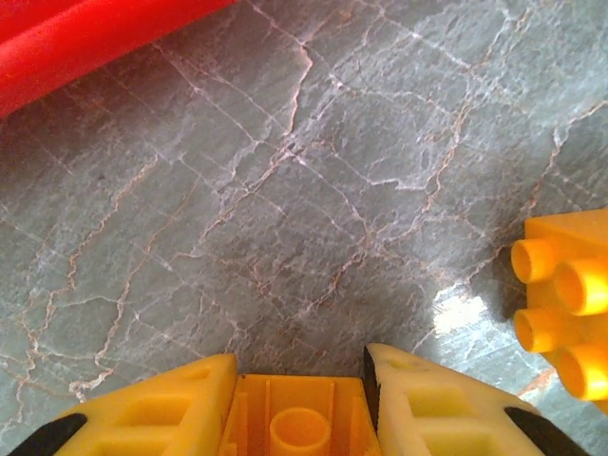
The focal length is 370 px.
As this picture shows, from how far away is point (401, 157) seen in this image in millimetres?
84

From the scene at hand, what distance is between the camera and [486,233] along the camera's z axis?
0.283 feet

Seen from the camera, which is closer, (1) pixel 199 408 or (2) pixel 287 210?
(1) pixel 199 408

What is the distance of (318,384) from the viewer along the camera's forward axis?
87 mm

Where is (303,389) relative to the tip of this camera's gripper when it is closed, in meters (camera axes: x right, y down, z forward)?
(0.000, 0.003, -0.007)

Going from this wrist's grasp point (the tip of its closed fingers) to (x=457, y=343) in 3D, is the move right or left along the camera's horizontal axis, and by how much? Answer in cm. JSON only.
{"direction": "right", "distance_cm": 3.8}

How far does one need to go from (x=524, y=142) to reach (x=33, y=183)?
0.116 metres

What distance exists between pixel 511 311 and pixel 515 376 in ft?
0.058

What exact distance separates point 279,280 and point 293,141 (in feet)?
0.110

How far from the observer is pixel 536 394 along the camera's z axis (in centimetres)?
9.3

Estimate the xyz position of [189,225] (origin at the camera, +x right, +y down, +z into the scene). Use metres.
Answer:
(-0.027, -0.001, 0.091)

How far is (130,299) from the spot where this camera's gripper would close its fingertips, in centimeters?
4.8

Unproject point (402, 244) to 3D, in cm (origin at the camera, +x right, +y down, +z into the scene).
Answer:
(2.4, 0.4, 8.8)

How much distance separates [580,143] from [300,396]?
84mm

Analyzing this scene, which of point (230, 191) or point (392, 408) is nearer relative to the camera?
point (392, 408)

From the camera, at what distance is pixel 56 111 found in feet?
0.289

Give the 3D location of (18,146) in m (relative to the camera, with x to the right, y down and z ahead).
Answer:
(-0.069, -0.020, 0.090)

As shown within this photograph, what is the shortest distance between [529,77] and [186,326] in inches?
3.89

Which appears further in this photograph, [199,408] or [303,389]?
[303,389]

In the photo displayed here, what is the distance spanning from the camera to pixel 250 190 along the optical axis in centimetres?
8.8

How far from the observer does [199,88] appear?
85 millimetres

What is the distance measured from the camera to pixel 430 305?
9.0 cm

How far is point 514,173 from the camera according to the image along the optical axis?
3.28 inches

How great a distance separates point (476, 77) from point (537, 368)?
0.071 metres
